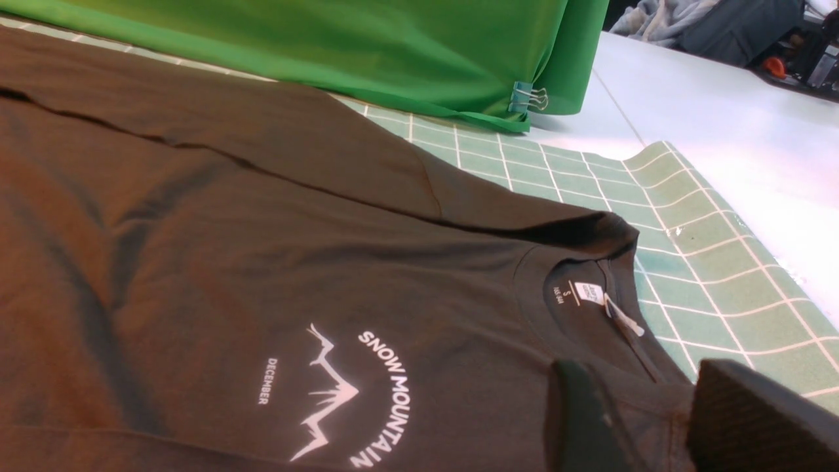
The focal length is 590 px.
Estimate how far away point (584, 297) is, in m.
0.413
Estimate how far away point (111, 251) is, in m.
0.339
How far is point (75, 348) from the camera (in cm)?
28.0
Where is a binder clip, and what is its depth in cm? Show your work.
Pixel: (526, 97)
Edges: (511, 96), (548, 101)
Span in the image = sqrt((548 - 511)**2 + (101 - 96)**2) = 37 px
Real span ~ 4.3 cm
Depth = focal length * real span / span in the image = 590 * 4.3 / 37 = 68.6 cm
